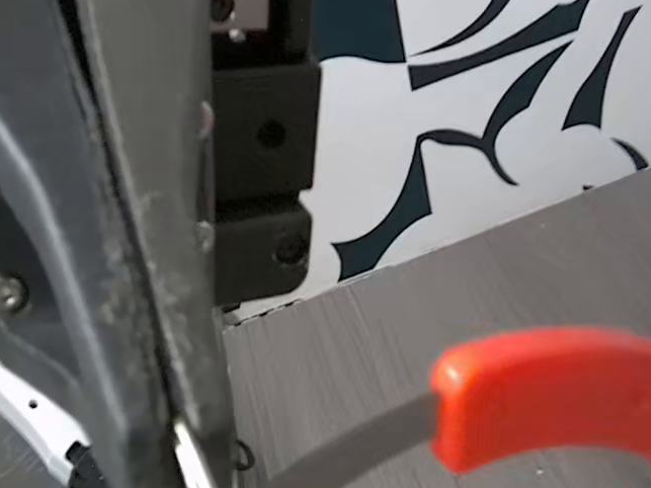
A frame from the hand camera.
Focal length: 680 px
d(pixel (93, 87), pixel (491, 200)) (centimetres) ... 72.4
Euclidean distance pixel (417, 235) to pixel (650, 201) (centimetres) ... 23.0
measured depth of pixel (121, 130) (centimetres) ... 8.9
distance pixel (121, 130) to pixel (118, 362) (centimetres) ... 3.2
depth of pixel (417, 235) (centimetres) ... 79.0
